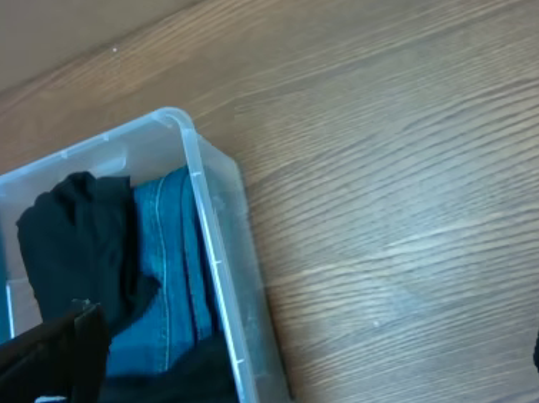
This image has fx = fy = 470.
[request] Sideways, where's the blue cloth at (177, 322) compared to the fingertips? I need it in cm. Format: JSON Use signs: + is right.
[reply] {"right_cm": -14}
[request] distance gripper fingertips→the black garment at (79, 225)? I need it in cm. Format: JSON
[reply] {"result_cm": 43}
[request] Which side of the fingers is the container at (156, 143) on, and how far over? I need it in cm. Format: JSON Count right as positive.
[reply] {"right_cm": -17}
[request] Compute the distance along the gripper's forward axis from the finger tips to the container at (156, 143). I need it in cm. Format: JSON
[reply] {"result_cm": 36}
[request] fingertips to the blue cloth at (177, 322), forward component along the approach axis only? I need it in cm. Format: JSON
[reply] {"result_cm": 28}
